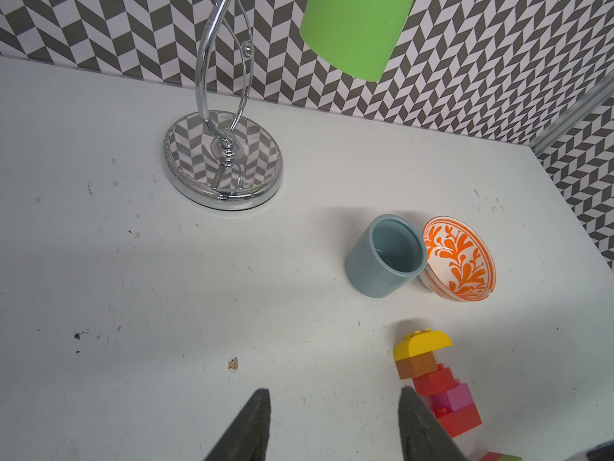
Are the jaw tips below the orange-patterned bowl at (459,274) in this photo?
yes
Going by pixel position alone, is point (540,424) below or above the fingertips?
below
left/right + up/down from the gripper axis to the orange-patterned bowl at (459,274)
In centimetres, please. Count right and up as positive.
(+19.9, -11.3)
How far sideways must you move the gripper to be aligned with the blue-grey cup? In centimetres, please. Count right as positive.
+8.2
